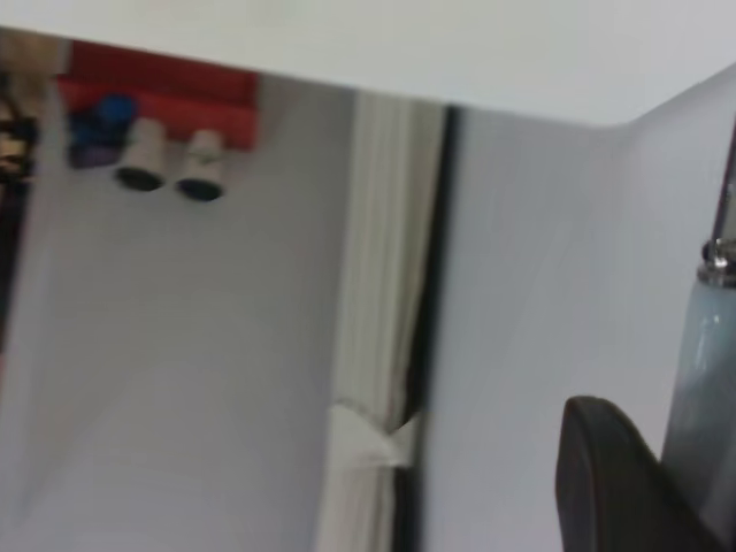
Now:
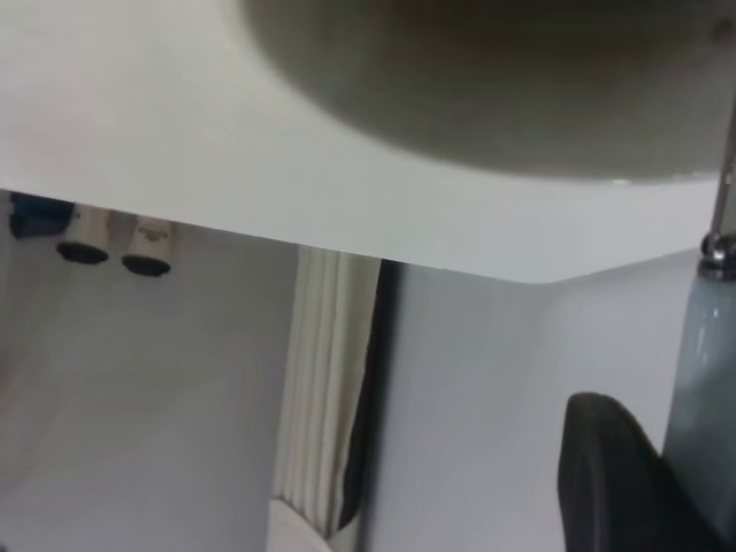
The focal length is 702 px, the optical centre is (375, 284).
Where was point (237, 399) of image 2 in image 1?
[292, 320]
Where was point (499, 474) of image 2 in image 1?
[572, 329]
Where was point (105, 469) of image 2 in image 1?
[170, 387]
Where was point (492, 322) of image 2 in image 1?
[560, 189]
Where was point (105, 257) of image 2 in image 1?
[160, 182]
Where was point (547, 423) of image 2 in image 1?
[625, 265]
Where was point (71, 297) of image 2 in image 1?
[129, 223]
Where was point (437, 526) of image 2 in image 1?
[505, 399]
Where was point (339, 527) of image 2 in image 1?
[401, 422]
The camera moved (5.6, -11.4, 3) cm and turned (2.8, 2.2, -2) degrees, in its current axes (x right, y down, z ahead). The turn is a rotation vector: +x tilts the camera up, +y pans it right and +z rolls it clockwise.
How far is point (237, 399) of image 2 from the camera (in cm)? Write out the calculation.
In image 1: (292, 320)
Lens distortion: small
With the camera's turn undone = (292, 320) rotated by (-2.8, -2.2, 2) degrees = (262, 351)
Parallax in y = 351 - 399 = -48 px
Pixels from centre = 351 - 284 = 67 px
Depth = (focal length * move down - pixels from centre * move ahead) / parallax = (702 * (-11.4) - 67 * 3) / (-48) = (-8002.8 - 201) / (-48) = -8203.8 / (-48) = 170.9 cm
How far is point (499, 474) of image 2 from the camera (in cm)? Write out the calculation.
In image 1: (572, 329)
Lens distortion: small
With the camera's turn undone = (572, 329) rotated by (-2.8, -2.2, 2) degrees = (542, 369)
Parallax in y = 369 - 474 = -105 px
Pixels from centre = 369 - 284 = 85 px
Depth = (focal length * move down - pixels from centre * move ahead) / parallax = (702 * (-11.4) - 85 * 3) / (-105) = (-8002.8 - 255) / (-105) = -8257.8 / (-105) = 78.6 cm
